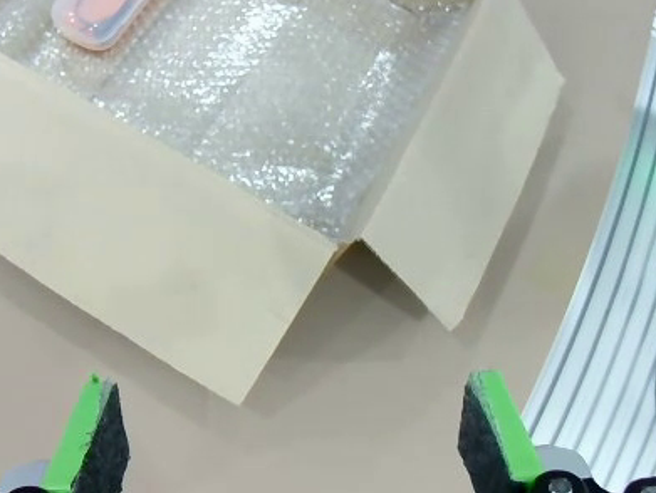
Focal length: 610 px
* **the box seen at (101, 192) or the spot at (333, 458) nearer camera:** the box seen at (101, 192)
* **the spot at (621, 460) depth estimate:** 60.7 cm
* **estimated 3D distance, the box seen at (101, 192) to the spot at (333, 458):** 24.2 cm
* **true distance the spot at (616, 352) to the spot at (356, 136):** 41.3 cm
* **the spot at (616, 352) range from camera:** 63.9 cm
* **nearest pick (the spot at (356, 136), the spot at (24, 111)):** the spot at (24, 111)
* **range to the spot at (64, 175):** 35.6 cm
* **the spot at (22, 366) → the spot at (64, 175) length:** 14.6 cm
